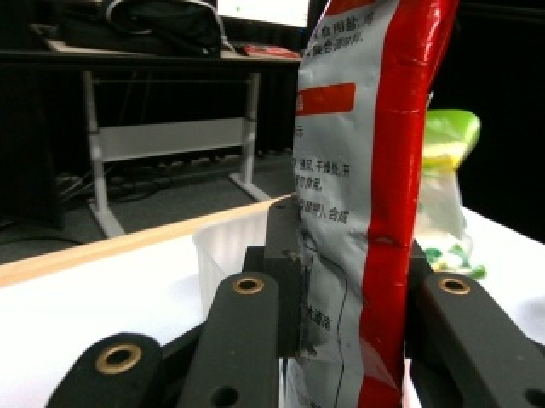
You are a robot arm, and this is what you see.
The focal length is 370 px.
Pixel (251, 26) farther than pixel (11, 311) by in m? 1.53 m
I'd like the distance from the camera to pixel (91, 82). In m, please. 1.41 m
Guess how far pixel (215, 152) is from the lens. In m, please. 2.35 m
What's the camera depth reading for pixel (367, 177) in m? 0.07 m
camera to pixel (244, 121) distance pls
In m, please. 1.96 m
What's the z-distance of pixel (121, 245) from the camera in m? 0.45 m
